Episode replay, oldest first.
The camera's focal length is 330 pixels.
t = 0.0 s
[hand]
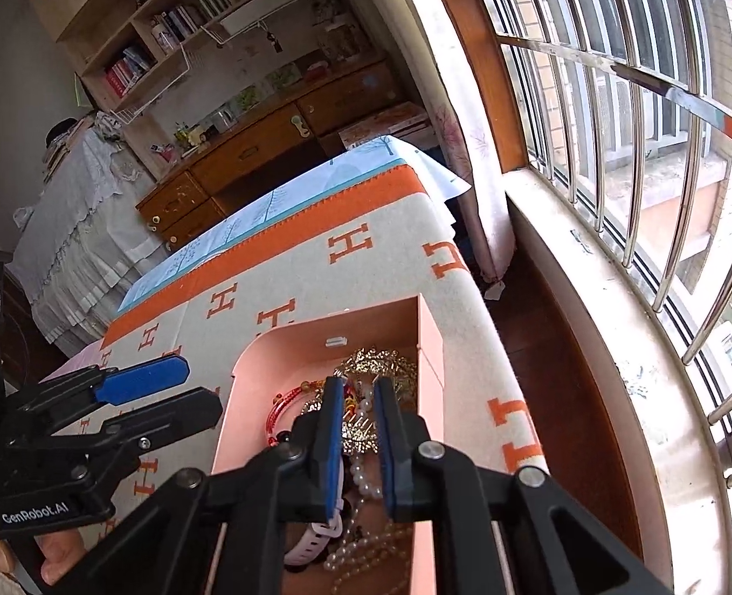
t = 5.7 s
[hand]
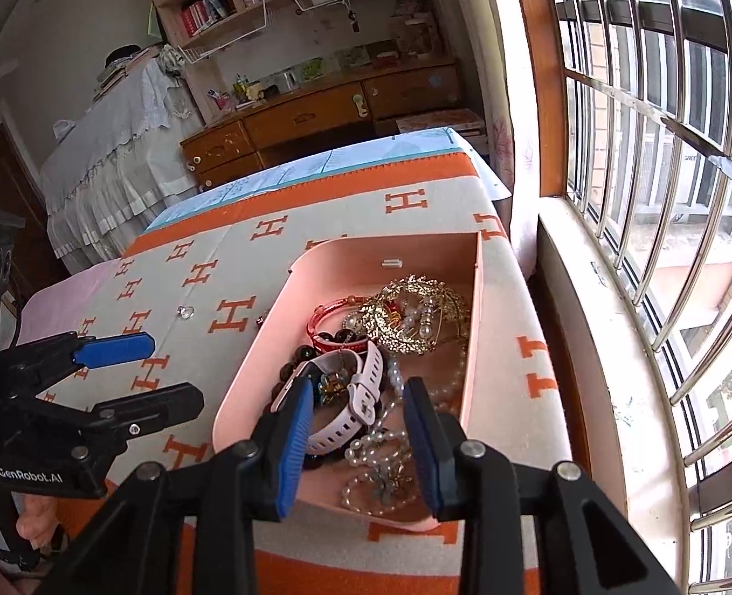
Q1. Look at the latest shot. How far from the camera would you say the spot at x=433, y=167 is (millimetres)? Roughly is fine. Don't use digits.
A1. Four hundred millimetres.

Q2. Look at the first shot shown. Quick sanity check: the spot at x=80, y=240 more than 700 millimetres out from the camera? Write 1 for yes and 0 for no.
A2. 1

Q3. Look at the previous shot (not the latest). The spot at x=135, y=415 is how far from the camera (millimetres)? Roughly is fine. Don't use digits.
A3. One hundred two millimetres.

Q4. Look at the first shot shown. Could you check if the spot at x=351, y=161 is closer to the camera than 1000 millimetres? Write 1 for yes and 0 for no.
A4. 1

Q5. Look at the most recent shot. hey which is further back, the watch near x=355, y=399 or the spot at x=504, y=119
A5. The spot at x=504, y=119.

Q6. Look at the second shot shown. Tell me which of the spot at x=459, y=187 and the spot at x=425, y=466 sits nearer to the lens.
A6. The spot at x=425, y=466.

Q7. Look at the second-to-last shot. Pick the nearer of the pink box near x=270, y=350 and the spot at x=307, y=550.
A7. The spot at x=307, y=550.

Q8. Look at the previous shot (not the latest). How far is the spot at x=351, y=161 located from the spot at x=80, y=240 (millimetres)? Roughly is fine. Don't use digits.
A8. One thousand five hundred sixty millimetres.

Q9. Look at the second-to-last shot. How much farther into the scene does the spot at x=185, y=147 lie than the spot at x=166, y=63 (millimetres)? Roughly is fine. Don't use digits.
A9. Four hundred six millimetres.

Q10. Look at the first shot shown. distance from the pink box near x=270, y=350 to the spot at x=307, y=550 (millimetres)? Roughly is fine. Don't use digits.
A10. One hundred thirty-eight millimetres.

